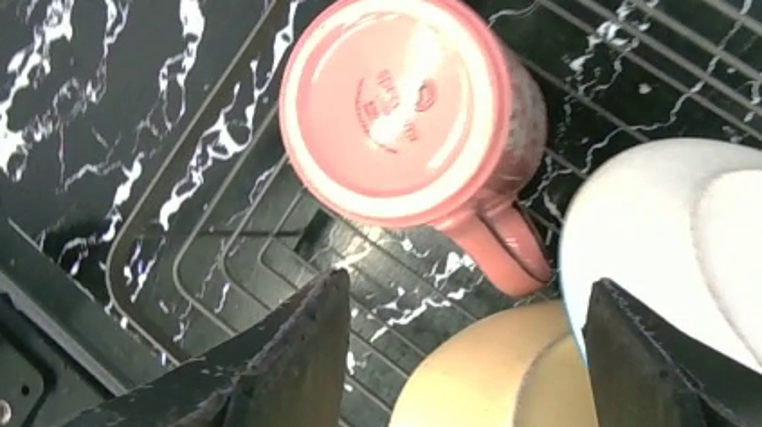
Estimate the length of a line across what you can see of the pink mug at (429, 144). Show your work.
Physical size ≈ 7.6 cm
Endpoints: (391, 226), (487, 26)
Size in pixels = √((487 - 391)² + (226 - 26)²) = 222 px
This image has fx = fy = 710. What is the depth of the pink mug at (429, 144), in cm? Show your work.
Distance from the camera = focal length × physical size / size in pixels = 710 × 7.6 / 222 = 24.3 cm
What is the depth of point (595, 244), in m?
0.225
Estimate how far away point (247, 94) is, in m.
0.411
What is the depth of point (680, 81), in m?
0.359
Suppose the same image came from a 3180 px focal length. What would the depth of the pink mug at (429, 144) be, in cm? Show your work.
Distance from the camera = focal length × physical size / size in pixels = 3180 × 7.6 / 222 = 108.9 cm
